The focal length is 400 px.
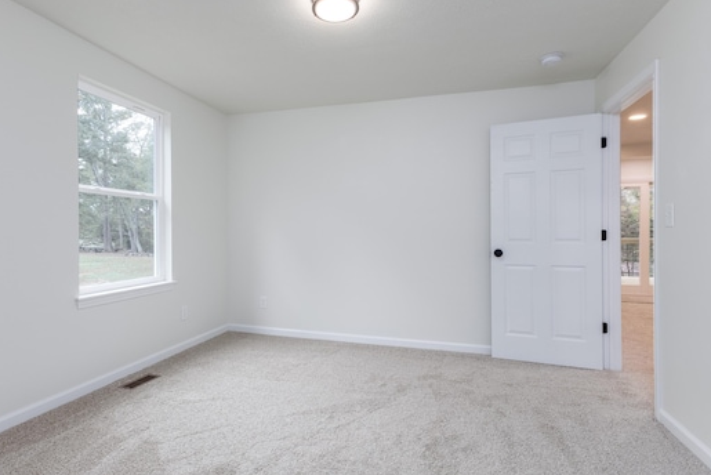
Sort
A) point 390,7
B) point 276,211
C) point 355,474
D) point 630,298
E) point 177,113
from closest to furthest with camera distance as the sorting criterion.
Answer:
point 355,474, point 390,7, point 177,113, point 276,211, point 630,298

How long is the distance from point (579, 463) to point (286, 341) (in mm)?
2781

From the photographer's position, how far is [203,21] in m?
2.47

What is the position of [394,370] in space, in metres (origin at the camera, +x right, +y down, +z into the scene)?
(0.31, 1.09, 3.34)

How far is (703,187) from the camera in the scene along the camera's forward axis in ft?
6.89

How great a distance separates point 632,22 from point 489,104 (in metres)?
1.31

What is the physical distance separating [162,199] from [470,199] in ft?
9.38

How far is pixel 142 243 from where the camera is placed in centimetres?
343

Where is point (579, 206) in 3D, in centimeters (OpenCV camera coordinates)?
(186, -26, 349)

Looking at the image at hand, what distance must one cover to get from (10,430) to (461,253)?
3.55m

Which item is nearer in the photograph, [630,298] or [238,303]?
[238,303]

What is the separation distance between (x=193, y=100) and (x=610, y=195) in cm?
386

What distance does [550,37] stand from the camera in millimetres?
2812

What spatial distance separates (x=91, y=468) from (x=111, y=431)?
1.24ft

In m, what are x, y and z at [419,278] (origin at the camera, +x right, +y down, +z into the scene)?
(0.61, 0.40, 4.01)

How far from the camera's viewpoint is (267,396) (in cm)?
278

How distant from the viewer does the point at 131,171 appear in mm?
3281

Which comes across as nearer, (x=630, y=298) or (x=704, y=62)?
(x=704, y=62)

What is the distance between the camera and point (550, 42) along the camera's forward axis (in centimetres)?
287

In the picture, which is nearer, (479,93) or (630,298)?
(479,93)

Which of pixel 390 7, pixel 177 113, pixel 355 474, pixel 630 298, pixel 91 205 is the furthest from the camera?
pixel 630 298

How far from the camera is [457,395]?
2858 millimetres

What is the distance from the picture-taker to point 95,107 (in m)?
2.93
